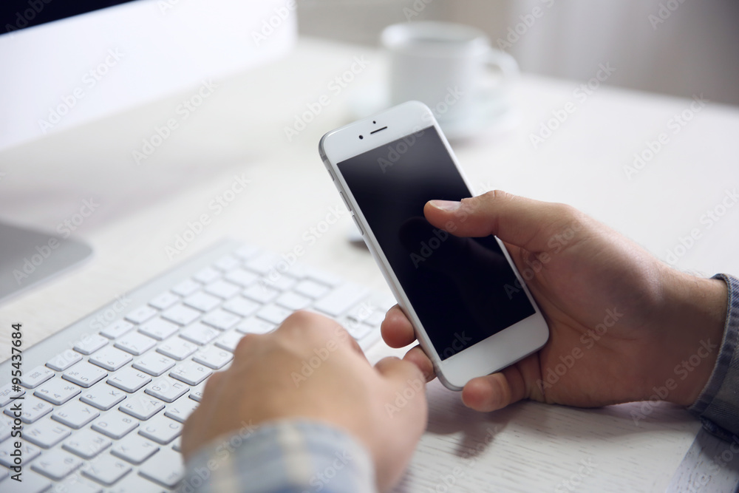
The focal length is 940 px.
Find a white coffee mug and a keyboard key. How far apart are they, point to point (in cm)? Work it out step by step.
White coffee mug: pixel (444, 67), depth ≈ 67.8 cm
Keyboard key: pixel (341, 299), depth ≈ 49.1 cm
Gap across the image ≈ 17.1 cm
Depth gap = 67.8 - 49.1 = 18.7 cm
Straight-line distance = sqrt(gap across the image^2 + depth gap^2) = sqrt(17.1^2 + 18.7^2) = 25.3 cm
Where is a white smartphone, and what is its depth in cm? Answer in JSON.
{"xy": [427, 256], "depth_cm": 45.1}
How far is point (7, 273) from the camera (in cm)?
51.2
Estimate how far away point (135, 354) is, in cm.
44.5
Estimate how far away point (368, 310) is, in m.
0.485
